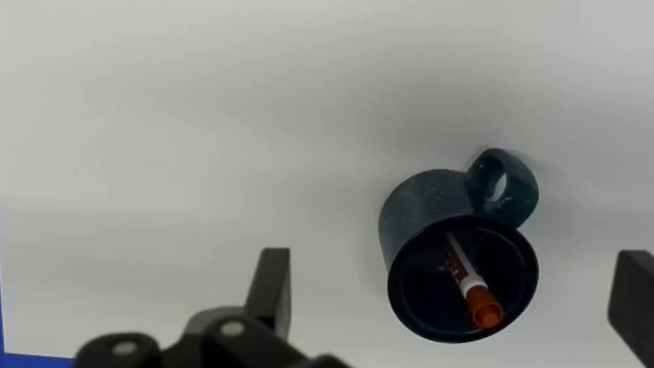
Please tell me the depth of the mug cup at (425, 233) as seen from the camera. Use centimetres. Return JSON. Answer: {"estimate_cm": 38.7}
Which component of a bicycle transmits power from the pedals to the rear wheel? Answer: The chain
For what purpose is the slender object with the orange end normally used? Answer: Writing or drawing
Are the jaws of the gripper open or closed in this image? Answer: Open
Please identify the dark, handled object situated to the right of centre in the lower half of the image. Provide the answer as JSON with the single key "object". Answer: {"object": "mug"}
